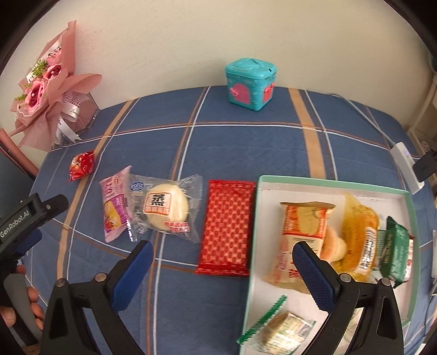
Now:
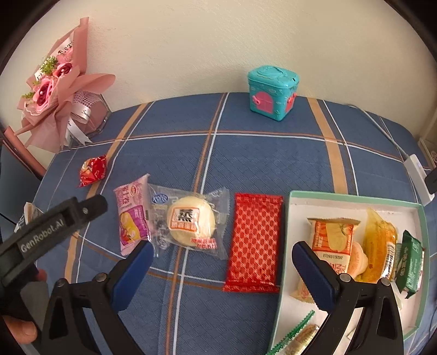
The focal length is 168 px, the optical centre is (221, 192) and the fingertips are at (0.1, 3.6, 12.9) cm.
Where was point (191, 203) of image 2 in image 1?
[164, 189]
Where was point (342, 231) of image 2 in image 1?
[314, 215]
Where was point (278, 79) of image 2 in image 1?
[253, 71]
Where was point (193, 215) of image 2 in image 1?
[165, 199]
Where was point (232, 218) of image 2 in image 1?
[205, 204]
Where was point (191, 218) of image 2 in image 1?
[163, 202]
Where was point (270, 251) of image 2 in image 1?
[241, 235]
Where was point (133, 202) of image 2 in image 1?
[116, 191]
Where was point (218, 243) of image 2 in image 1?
[191, 227]
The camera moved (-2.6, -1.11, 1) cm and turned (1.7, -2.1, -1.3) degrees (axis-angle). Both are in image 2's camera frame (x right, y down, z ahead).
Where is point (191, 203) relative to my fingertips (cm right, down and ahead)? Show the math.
Match in image 1: (164, 189)
Lens distortion: too large to triangulate
Depth ≈ 17.0 cm
Right of the camera = (x - centre x) * depth / focal length = (191 - 221) * 17.0 / 168 = -3.0 cm
Down from the camera = (y - centre y) * depth / focal length = (203 - 192) * 17.0 / 168 = 1.1 cm
Offset = (right, down, depth) - fingertips = (-3.0, 1.1, 17.0) - (0.1, 3.6, 12.9) = (-3.1, -2.5, 4.1) cm
Is that point where the fingertips would close? no
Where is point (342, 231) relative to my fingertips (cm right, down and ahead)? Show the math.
Match in image 1: (314, 215)
Lens distortion: too large to triangulate
Depth ≈ 13.9 cm
Right of the camera ≈ 12.7 cm
Down from the camera ≈ 4.1 cm
Offset = (right, down, depth) - fingertips = (12.7, 4.1, 13.9) - (0.1, 3.6, 12.9) = (12.6, 0.5, 1.0) cm
Is that point where the fingertips would close? no
